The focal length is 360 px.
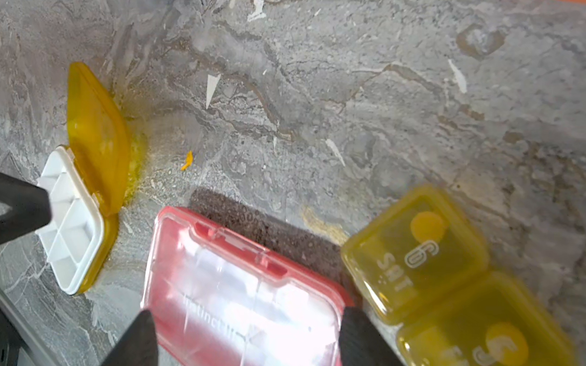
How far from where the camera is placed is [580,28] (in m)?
0.121

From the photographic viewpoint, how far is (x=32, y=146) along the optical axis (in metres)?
0.326

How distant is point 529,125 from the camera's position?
13.0 centimetres

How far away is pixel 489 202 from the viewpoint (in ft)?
0.452

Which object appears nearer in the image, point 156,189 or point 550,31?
point 550,31

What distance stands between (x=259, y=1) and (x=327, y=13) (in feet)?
0.141

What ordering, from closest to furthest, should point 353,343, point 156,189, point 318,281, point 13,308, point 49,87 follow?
point 353,343 < point 318,281 < point 156,189 < point 49,87 < point 13,308

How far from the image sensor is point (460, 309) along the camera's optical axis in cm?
12.1

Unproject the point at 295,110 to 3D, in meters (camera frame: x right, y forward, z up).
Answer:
(0.000, 0.175, 0.034)

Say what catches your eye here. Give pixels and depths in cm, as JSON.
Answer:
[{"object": "yellow pillbox", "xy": [97, 136], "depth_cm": 24.6}, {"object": "small olive pillbox", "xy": [455, 309], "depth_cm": 12.2}]

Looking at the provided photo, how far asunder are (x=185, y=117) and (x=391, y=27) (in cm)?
12.9

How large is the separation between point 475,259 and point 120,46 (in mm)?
254

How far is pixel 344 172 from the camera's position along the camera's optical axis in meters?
0.164

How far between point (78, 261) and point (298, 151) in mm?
182

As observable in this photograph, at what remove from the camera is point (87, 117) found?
0.818ft

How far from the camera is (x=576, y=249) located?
0.127 m

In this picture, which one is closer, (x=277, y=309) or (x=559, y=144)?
(x=559, y=144)

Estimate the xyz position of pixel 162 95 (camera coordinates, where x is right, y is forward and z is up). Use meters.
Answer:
(-0.087, 0.226, 0.054)
